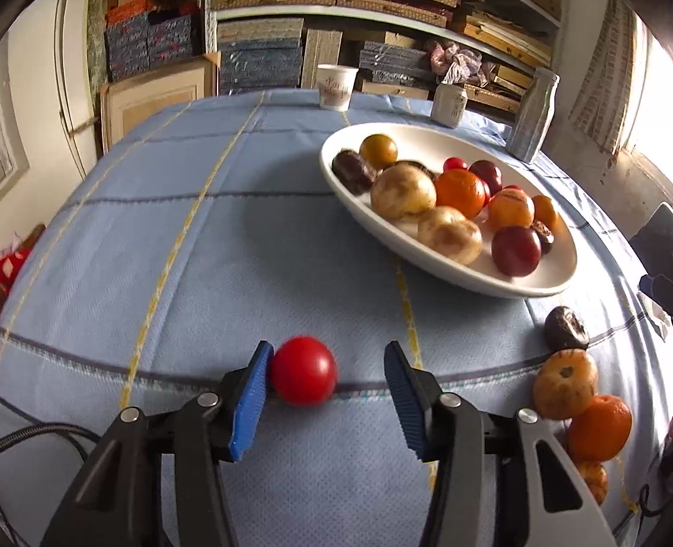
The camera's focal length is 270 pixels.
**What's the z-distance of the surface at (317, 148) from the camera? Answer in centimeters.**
29.9 centimeters.

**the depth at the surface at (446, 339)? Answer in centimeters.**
14.9 centimeters.

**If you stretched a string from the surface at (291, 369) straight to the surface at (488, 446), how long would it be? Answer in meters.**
0.079 meters.

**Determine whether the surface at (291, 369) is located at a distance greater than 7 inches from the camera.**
Nope.

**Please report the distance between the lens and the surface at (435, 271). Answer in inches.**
5.8 inches.

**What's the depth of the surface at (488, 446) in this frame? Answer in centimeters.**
6.1 centimeters.

